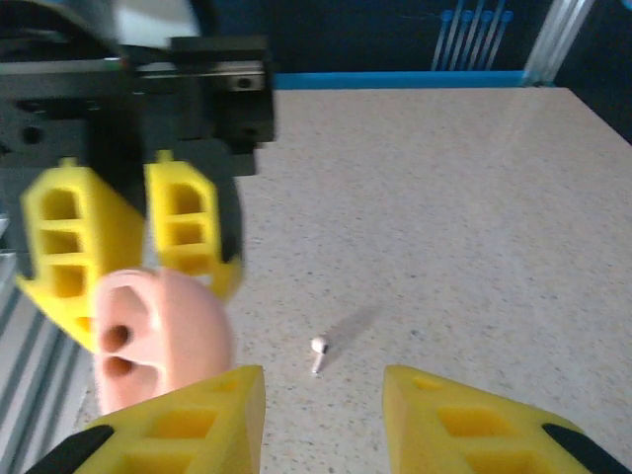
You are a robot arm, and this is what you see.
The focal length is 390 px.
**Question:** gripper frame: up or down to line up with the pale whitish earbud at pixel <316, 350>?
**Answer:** Down.

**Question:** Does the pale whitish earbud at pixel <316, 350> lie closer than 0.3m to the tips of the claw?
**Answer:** Yes.

